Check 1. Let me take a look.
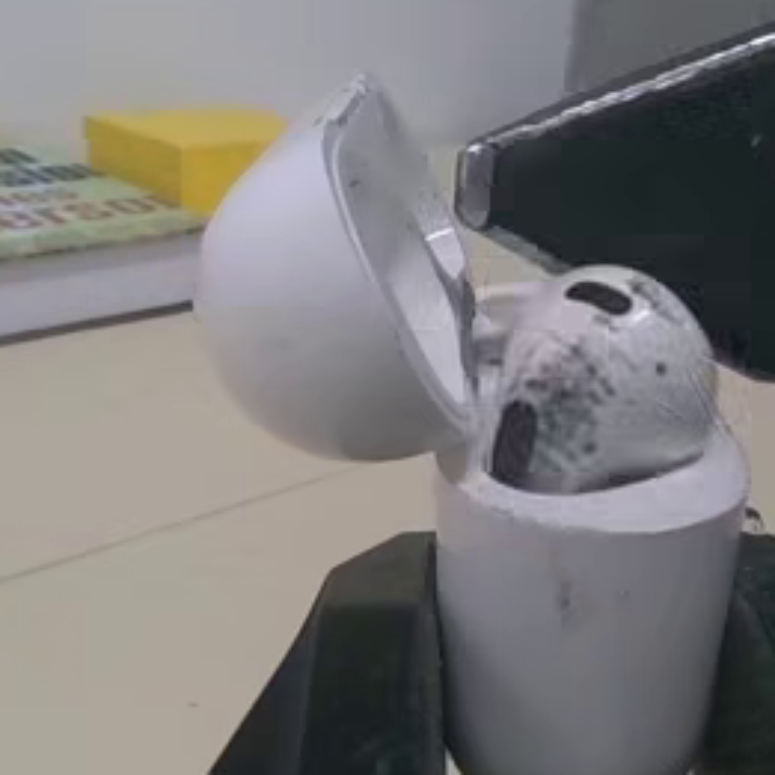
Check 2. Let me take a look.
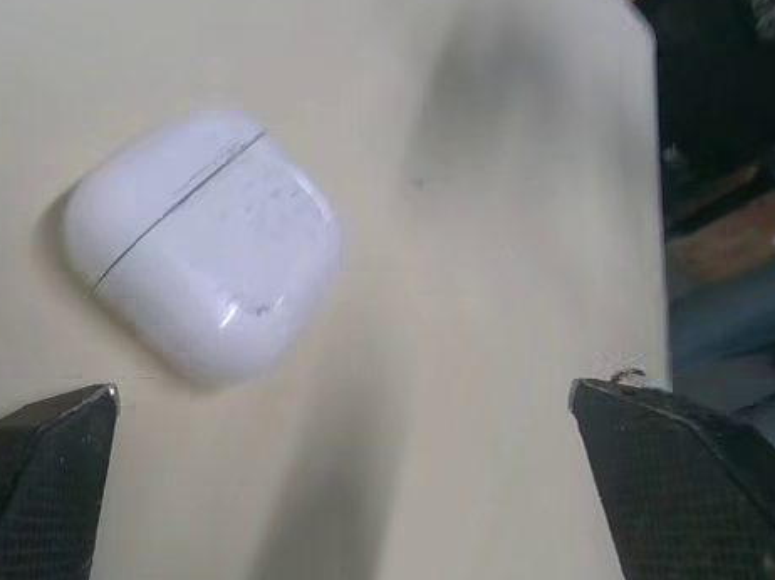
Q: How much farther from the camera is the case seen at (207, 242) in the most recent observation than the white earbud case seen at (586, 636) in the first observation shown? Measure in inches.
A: 1.3 inches.
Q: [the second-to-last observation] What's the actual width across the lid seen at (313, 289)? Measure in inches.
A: 0.7 inches.
